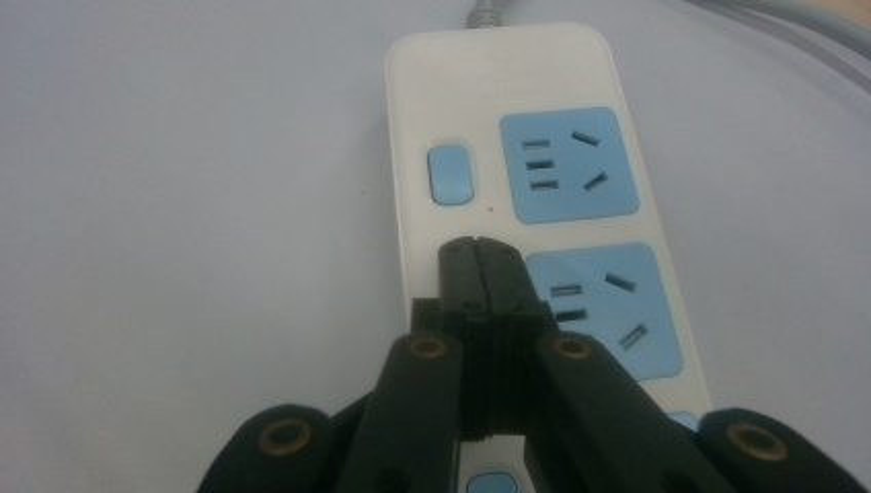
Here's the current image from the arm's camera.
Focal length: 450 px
the blue switch width across:
1.1 cm.
depth of the blue switch:
12.4 cm.
